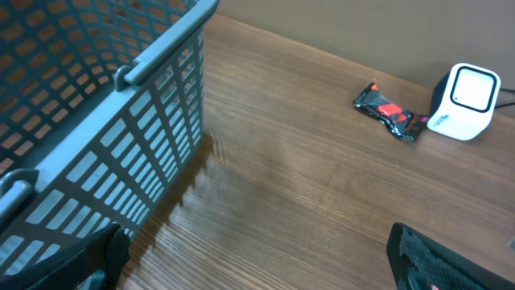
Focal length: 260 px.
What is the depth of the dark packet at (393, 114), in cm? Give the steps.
Real span ≈ 13.9 cm
Edge pixels: (360, 94), (421, 132)
Span in the image = √((421 − 360)² + (132 − 94)²) = 72 px
Distance from the camera = focal length × real span ÷ span in the image = 260 × 13.9 ÷ 72 = 50.2 cm
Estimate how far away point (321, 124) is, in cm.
52.6
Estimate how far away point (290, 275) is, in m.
0.386
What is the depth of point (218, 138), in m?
0.498
